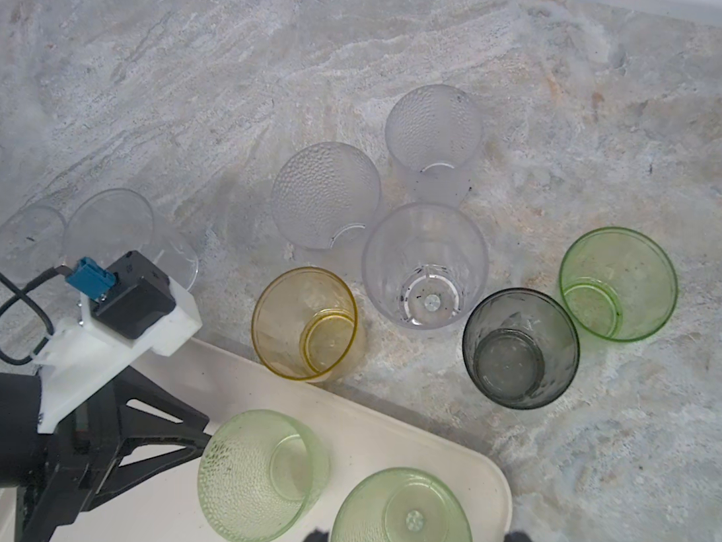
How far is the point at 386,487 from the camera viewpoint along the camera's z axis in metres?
0.24

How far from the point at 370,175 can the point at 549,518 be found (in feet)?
0.87

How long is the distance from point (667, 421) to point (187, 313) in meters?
0.34

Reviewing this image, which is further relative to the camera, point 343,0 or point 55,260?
point 343,0

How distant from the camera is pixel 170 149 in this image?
1.584 feet

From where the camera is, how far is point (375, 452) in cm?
34.0

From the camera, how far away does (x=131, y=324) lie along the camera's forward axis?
25.2 centimetres

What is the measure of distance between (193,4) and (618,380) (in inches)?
22.34

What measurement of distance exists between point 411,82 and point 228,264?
0.24m

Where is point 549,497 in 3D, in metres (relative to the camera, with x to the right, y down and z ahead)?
(0.140, 0.157, 0.305)

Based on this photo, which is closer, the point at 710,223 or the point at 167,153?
the point at 710,223

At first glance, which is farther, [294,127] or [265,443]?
[294,127]

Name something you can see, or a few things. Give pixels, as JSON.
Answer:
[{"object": "smoky grey glass", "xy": [521, 350]}]

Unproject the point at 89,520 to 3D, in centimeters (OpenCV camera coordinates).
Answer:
(-21.2, 18.7, 37.2)

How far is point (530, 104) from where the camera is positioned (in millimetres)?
415

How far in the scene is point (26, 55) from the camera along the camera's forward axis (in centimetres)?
56.7

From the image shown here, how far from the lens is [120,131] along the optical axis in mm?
503

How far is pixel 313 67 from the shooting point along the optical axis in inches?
18.93
